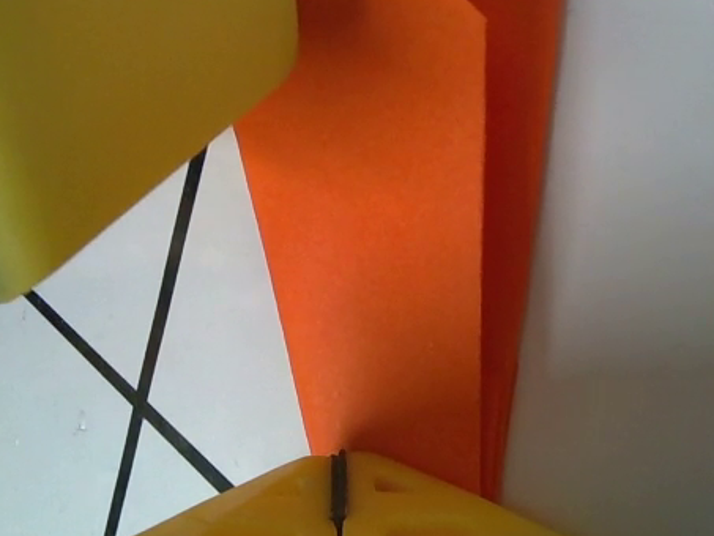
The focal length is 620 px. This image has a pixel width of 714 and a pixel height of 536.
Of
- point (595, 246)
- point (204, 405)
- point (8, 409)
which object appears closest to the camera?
point (595, 246)

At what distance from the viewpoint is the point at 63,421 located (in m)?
0.150

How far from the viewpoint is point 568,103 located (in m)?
0.074

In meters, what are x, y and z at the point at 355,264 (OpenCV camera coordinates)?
(0.000, -0.001, 0.089)

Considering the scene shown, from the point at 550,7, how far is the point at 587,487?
0.057 meters

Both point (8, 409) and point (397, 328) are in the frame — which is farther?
point (8, 409)

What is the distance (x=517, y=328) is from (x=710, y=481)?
0.026 m

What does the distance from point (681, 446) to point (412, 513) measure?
0.100ft

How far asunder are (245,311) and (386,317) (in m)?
0.033

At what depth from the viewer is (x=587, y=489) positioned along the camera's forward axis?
7.6cm

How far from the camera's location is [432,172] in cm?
8.0

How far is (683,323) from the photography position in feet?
0.225

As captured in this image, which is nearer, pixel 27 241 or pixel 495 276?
pixel 27 241

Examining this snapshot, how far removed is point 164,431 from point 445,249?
76mm

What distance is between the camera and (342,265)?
0.090 metres

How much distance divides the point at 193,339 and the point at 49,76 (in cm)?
7.9

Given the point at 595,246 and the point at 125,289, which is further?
the point at 125,289

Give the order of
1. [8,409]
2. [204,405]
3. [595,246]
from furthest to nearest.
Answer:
[8,409] → [204,405] → [595,246]

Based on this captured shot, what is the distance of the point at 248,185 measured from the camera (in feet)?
0.328

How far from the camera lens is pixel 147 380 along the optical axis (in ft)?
0.420

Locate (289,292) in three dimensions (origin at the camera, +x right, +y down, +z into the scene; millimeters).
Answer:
(-11, 4, 97)

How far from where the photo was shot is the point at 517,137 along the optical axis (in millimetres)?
75

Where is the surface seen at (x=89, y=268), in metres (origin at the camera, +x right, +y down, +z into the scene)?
(-0.061, 0.000, 0.138)
